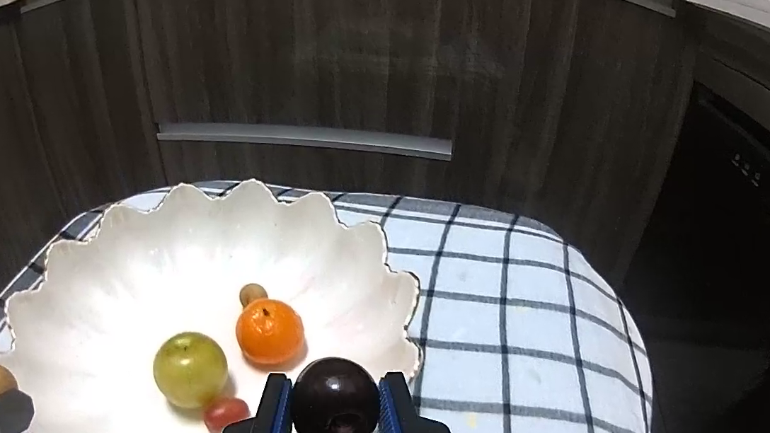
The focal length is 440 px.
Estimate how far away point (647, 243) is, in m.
0.646
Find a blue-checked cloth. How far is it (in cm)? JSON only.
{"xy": [534, 369], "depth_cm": 28.6}
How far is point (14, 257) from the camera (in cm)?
86.0
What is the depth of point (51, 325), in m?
0.271
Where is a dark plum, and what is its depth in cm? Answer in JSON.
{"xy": [334, 392], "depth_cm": 11.0}
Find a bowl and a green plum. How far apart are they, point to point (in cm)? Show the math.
Bowl: at (165, 270), depth ≈ 35.0 cm
Green plum: at (188, 366), depth ≈ 24.1 cm
Offset in the image plane ≈ 8.0 cm
Depth offset = 35.0 − 24.1 = 10.9 cm
Total distance = √(offset in the image plane² + depth offset²) = √(8.0² + 10.9²) = 13.5 cm
